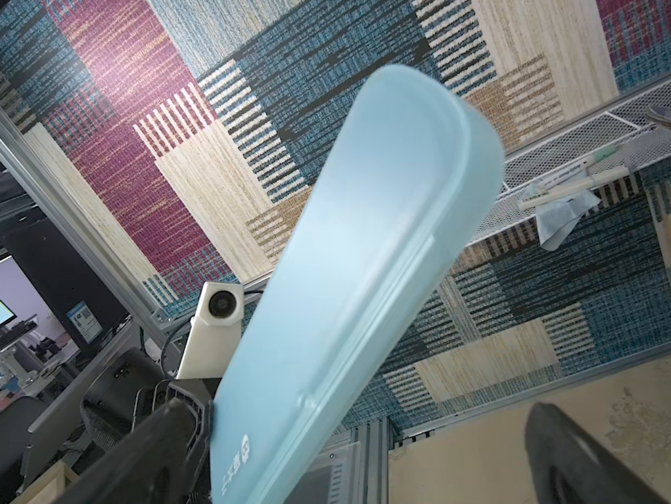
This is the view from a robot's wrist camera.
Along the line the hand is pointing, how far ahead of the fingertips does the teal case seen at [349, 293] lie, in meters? Roughly 0.044 meters ahead of the tips.
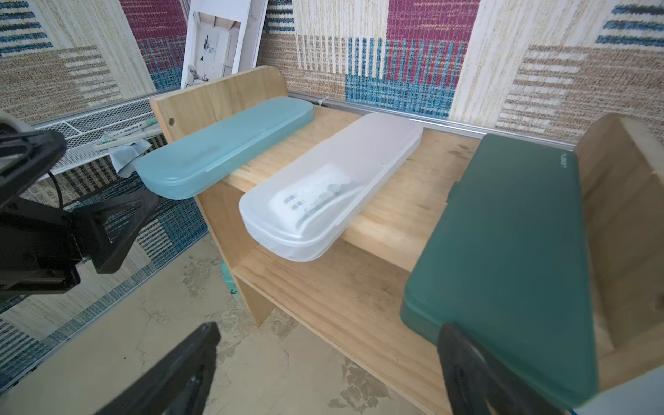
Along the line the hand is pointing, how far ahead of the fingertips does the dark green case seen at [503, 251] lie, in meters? Roughly 0.040 meters ahead of the tips.
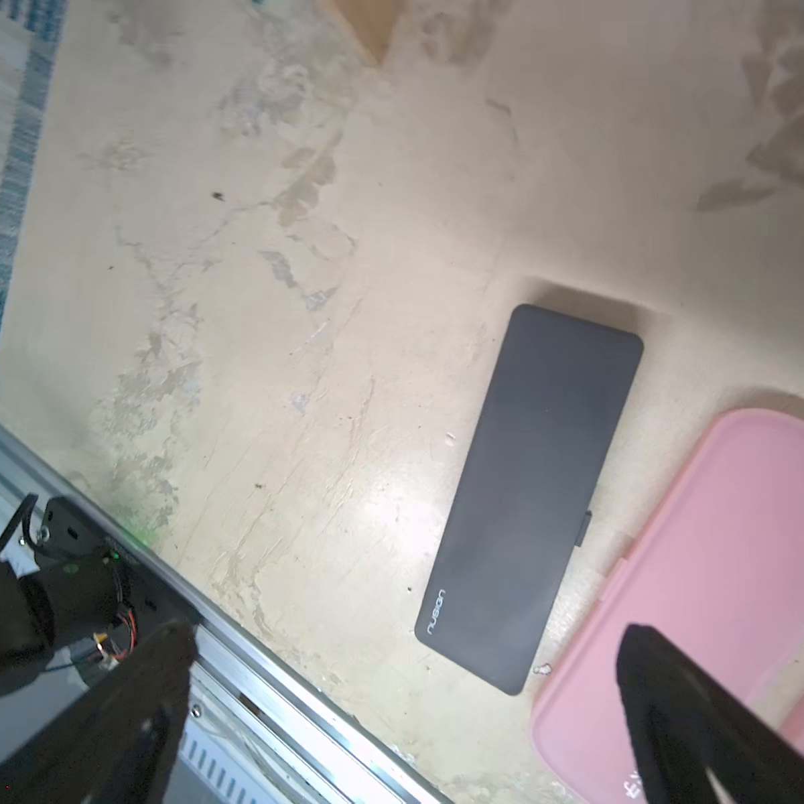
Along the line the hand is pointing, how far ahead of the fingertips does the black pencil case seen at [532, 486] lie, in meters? Roughly 0.142 meters ahead of the tips.
